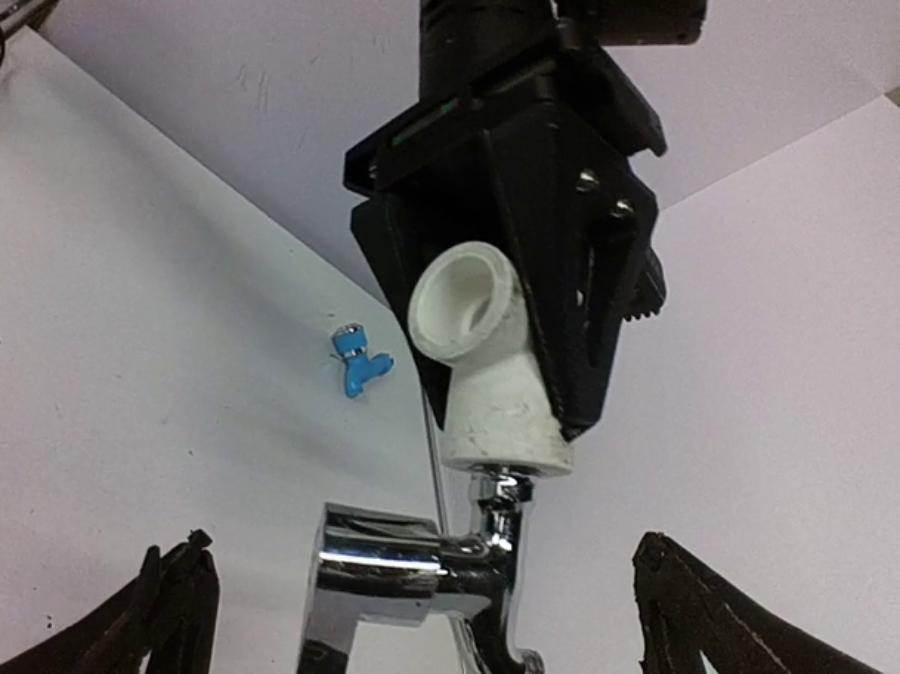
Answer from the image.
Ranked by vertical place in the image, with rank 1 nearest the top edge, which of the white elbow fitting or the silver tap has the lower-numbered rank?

the white elbow fitting

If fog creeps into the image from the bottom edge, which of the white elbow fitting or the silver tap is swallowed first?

the silver tap

